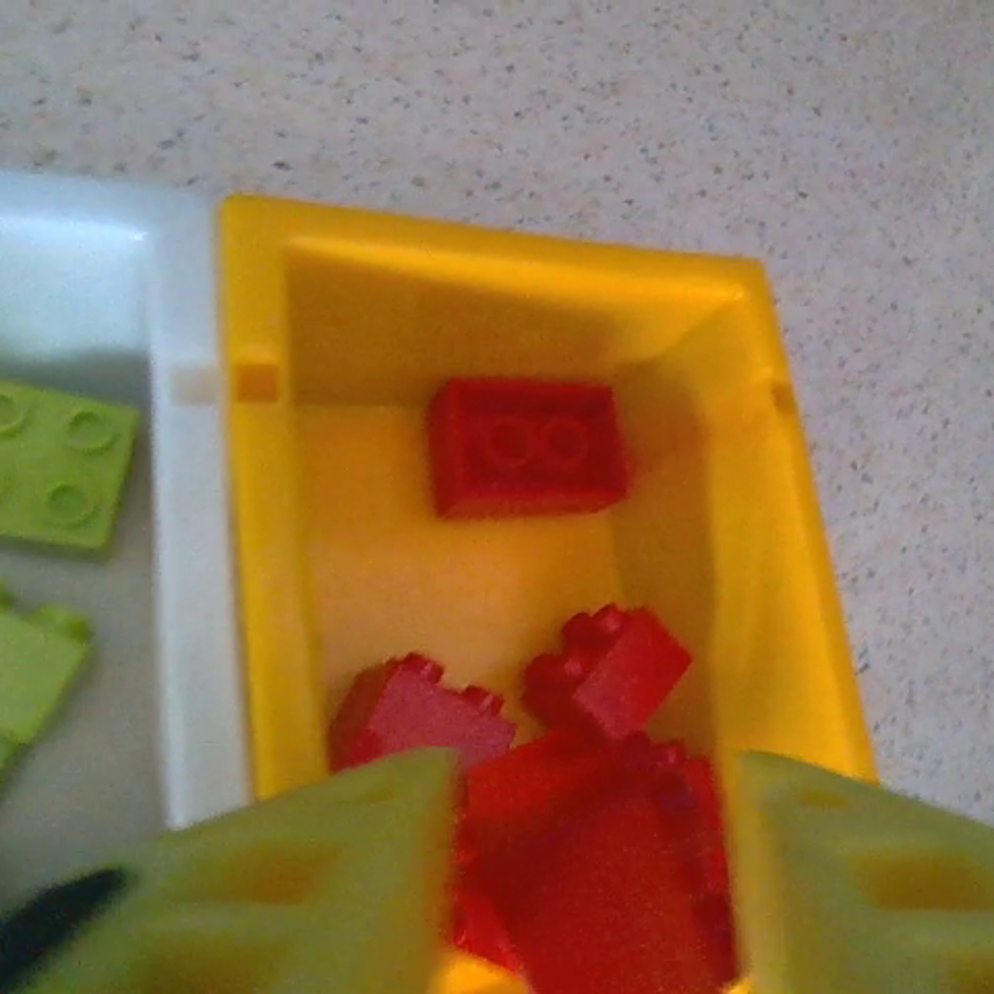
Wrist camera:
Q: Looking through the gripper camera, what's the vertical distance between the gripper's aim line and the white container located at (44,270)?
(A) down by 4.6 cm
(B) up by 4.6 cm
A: B
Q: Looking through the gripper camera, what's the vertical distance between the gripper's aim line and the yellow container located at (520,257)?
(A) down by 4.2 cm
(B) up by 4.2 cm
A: B
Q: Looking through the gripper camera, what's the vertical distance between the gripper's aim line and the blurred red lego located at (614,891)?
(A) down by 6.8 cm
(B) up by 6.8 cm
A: A
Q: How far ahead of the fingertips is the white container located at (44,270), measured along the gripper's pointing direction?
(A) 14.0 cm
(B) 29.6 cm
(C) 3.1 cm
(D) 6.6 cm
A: D
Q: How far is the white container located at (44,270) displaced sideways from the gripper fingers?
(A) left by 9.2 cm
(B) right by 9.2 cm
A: A
